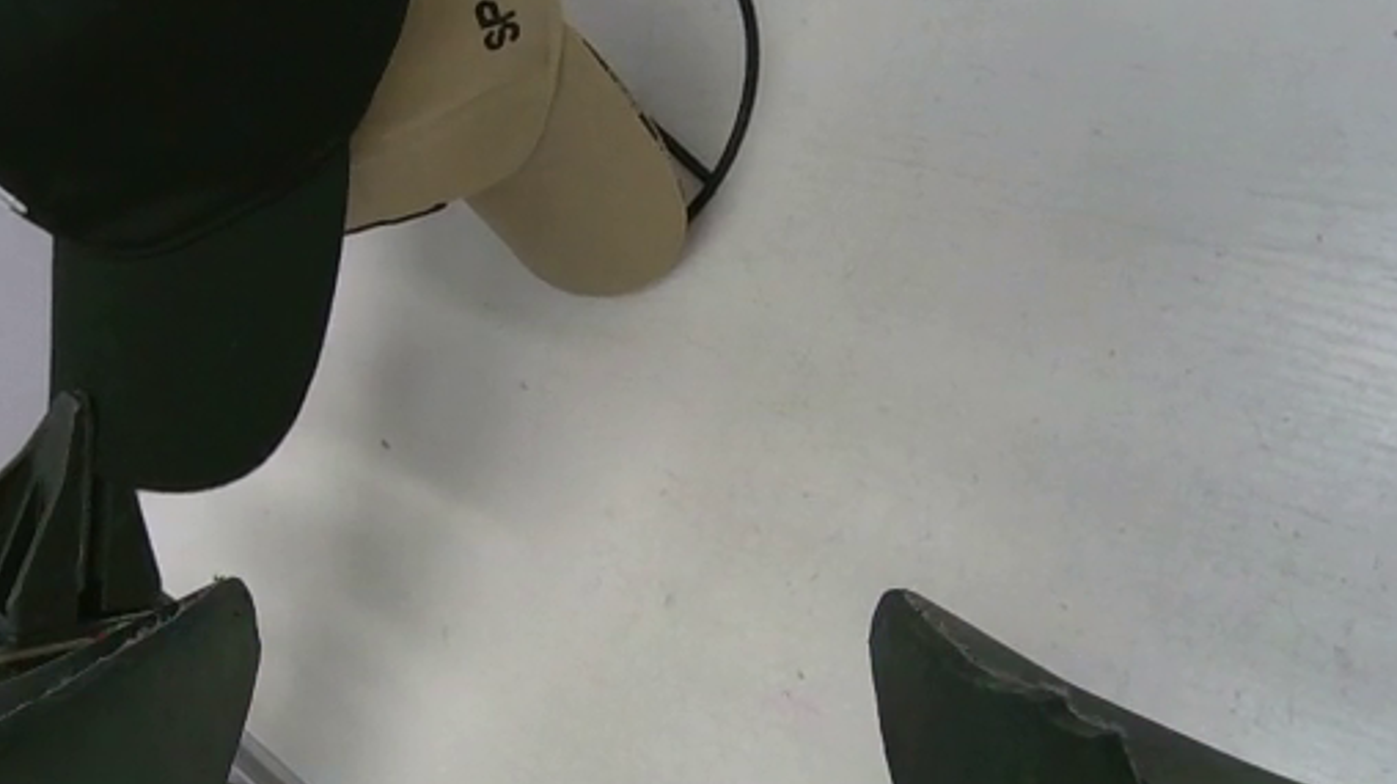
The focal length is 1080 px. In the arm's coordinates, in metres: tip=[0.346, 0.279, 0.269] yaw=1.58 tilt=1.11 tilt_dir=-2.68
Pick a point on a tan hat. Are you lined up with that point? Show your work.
Tan hat: at (499, 114)
Where the gripper would land if it went straight down: (1114, 581)
Error right in the image ≈ -0.143 m
Error up in the image ≈ 0.144 m
Image right, in the arm's axes = (cos(yaw), sin(yaw)) = (cos(1.58), sin(1.58)) = (-0.009, 1.000)
Image up, in the arm's axes = (-sin(yaw), cos(yaw)) = (-1.000, -0.009)
Move = error right × image right + error up × image up = -0.143 × (-0.009, 1.000) + 0.144 × (-1.000, -0.009) = (-0.143, -0.144) m
Target = tip + move = (0.346, 0.279) + (-0.143, -0.144) = (0.203, 0.135) m
Distance to move = √((-0.143)² + (-0.144)²) = 0.203 m
Lined up (within 0.02 m)? 0.203 ≥ 0.02, so no
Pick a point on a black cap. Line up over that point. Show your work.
Black cap: at (155, 4)
Where the gripper would land if it went straight down: (1114, 581)
Error right in the image ≈ -0.158 m
Error up in the image ≈ 0.145 m
Image right, in the arm's axes = (cos(yaw), sin(yaw)) = (cos(1.58), sin(1.58)) = (-0.009, 1.000)
Image up, in the arm's axes = (-sin(yaw), cos(yaw)) = (-1.000, -0.009)
Move = error right × image right + error up × image up = -0.158 × (-0.009, 1.000) + 0.145 × (-1.000, -0.009) = (-0.144, -0.159) m
Target = tip + move = (0.346, 0.279) + (-0.144, -0.159) = (0.202, 0.120) m
Distance to move = √((-0.144)² + (-0.159)²) = 0.215 m
Lined up before moving (within 0.02 m)? 0.215 ≥ 0.02, so no
